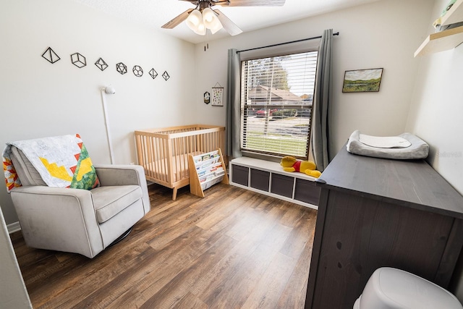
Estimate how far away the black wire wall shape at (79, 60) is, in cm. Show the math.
Edge pixels: (70, 60), (86, 60)
Physical span ≈ 17.1 cm
Span in the image = 86 - 70 = 16 px
Focal length ≈ 190 px
Depth = focal length * physical span / span in the image = 190 * 17.1 / 16 = 203.1 cm
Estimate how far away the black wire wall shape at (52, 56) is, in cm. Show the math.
Edge pixels: (46, 48), (58, 61)
Physical span ≈ 17.8 cm
Span in the image = sqrt((58 - 46)^2 + (61 - 48)^2) = 18 px
Depth = focal length * physical span / span in the image = 190 * 17.8 / 18 = 187.9 cm
